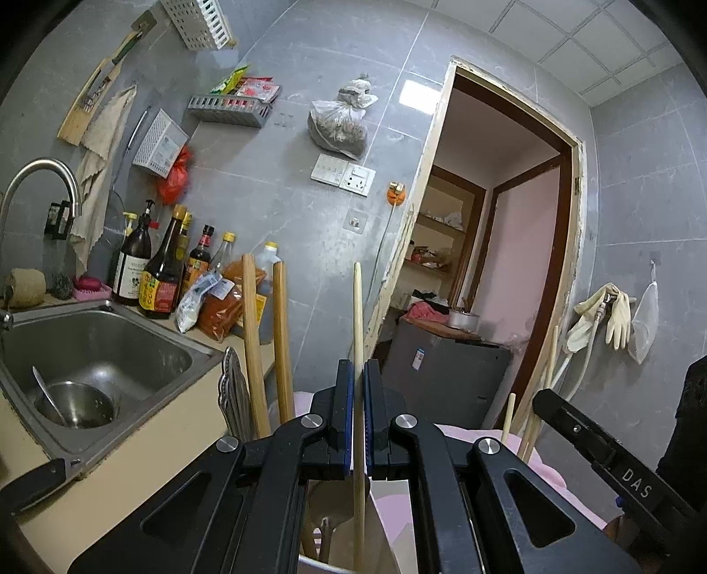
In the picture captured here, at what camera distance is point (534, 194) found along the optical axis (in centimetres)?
136.9

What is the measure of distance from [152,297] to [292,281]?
0.375 metres

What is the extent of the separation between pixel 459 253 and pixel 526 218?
71.1 cm

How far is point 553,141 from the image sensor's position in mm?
891

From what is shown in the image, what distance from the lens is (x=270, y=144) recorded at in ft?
2.262

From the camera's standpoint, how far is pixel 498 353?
1.227m

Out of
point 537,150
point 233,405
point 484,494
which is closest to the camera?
point 484,494

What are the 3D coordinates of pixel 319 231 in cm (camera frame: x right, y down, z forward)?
(-9.8, -18.2, 72.4)

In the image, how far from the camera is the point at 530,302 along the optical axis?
1.241 metres

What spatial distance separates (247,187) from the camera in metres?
0.694

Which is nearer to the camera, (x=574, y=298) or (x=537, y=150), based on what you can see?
(x=574, y=298)

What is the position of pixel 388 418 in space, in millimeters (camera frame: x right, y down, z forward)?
(11, 40, 82)

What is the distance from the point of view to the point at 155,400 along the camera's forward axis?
254mm

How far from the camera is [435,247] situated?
2.149m

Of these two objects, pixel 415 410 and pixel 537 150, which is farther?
pixel 537 150

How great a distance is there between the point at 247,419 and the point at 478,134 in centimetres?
221.0

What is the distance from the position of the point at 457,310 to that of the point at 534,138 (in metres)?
1.358
